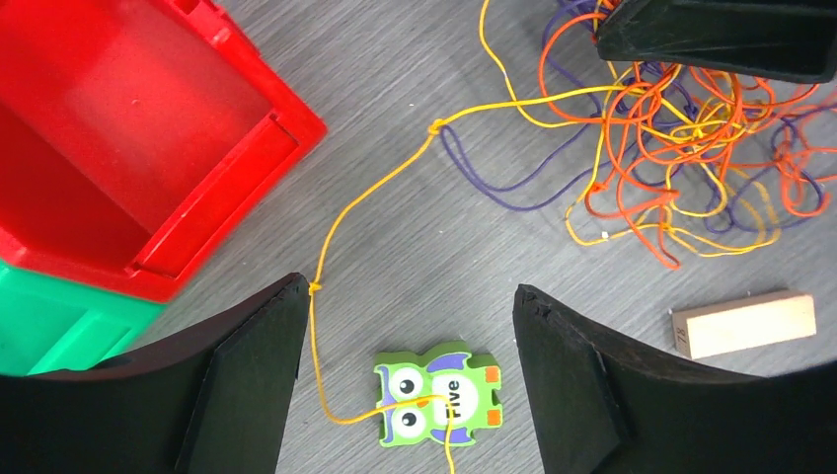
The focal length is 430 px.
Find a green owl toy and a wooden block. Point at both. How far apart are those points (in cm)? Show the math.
Green owl toy: at (451, 374), depth: about 23.2 cm
Wooden block: at (771, 318), depth: about 24.2 cm
Difference in the image plane: about 18.7 cm
Depth difference = 24.2 - 23.2 = 1.0 cm
Distance = sqrt(difference in the image plane^2 + depth difference^2) = sqrt(18.7^2 + 1.0^2) = 18.7 cm
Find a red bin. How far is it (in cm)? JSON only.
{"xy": [158, 128], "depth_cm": 22.9}
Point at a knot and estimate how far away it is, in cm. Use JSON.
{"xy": [437, 123], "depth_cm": 23.8}
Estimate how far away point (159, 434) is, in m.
0.063
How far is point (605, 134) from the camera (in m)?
0.234
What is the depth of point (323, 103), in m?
0.234
